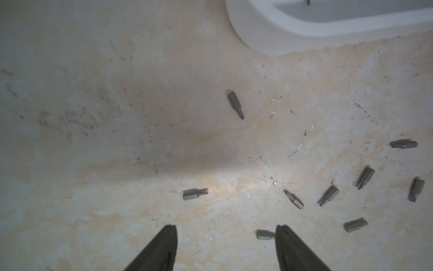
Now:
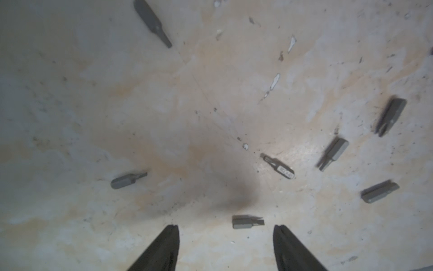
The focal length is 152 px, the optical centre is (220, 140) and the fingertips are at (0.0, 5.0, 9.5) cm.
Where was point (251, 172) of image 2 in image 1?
[275, 200]
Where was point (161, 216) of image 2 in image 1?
[208, 223]
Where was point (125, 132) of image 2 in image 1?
[199, 163]
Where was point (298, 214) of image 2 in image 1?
[301, 234]
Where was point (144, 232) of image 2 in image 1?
[192, 234]
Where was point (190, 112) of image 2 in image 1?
[244, 156]
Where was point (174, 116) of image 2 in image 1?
[234, 157]
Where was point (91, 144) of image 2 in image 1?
[175, 167]
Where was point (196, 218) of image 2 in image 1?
[232, 228]
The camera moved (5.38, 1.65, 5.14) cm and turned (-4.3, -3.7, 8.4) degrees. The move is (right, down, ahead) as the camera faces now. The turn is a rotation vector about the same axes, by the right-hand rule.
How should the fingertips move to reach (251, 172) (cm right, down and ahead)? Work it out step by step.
Same point in image 1: (275, 200)
Lens distortion: small
With the camera's turn undone = (275, 200) rotated by (4.3, 3.7, -8.4) degrees = (292, 179)
Disparity in x = 292 - 251 = 41 px
Pixels from centre = 292 - 220 = 72 px
Depth = (focal length * move right - pixels from centre * move ahead) / disparity = (152 * 5.38 - 72 * 5.14) / 41 = (817.76 - 370.08) / 41 = 447.68 / 41 = 10.9 cm
Right of the camera: about 2.3 cm
Down from the camera: about 2.1 cm
Offset = (right, down, depth) - fingertips = (2.3, 2.1, 10.9) - (0.0, 5.0, 9.5) = (2.3, -2.9, 1.4) cm
Is that point where the fingertips would close? no
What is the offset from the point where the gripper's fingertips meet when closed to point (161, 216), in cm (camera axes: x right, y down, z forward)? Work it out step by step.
Same point in image 1: (208, 223)
Lens distortion: small
With the camera's turn undone = (208, 223) rotated by (4.3, 3.7, -8.4) degrees = (229, 209)
Disparity in x = 229 - 161 = 68 px
Pixels from centre = 229 - 220 = 9 px
Depth = (focal length * move right - pixels from centre * move ahead) / disparity = (152 * 5.38 - 9 * 5.14) / 68 = (817.76 - 46.26) / 68 = 771.5 / 68 = 11.3 cm
Right of the camera: about -4.4 cm
Down from the camera: about 5.3 cm
Offset = (right, down, depth) - fingertips = (-4.4, 5.3, 11.3) - (0.0, 5.0, 9.5) = (-4.4, 0.3, 1.8) cm
Is that point where the fingertips would close? no
